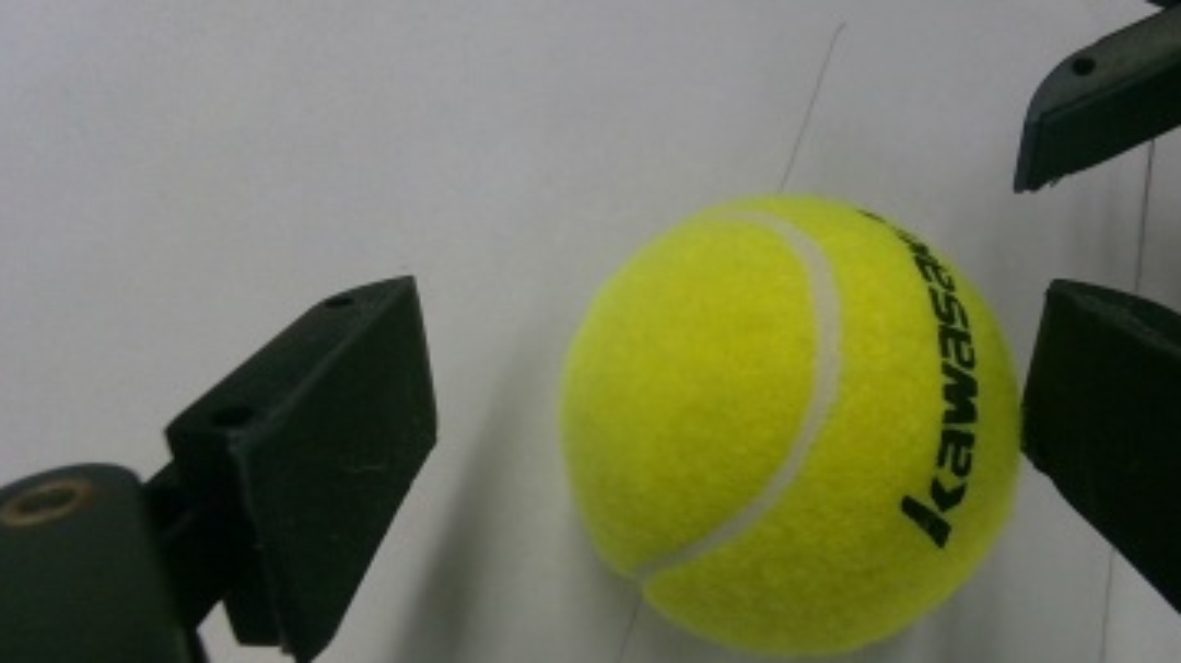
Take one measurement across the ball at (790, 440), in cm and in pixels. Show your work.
Actual size ≈ 5.8 cm
Edges: (790, 198), (790, 654)
Size in the image = 654 - 198 = 456 px
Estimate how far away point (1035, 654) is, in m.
0.140
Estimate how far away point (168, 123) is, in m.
0.140
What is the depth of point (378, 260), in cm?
13.9
